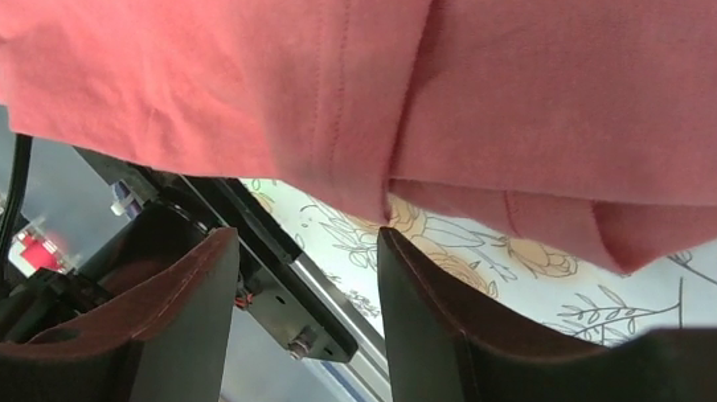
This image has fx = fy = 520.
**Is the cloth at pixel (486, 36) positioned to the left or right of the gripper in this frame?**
Right.

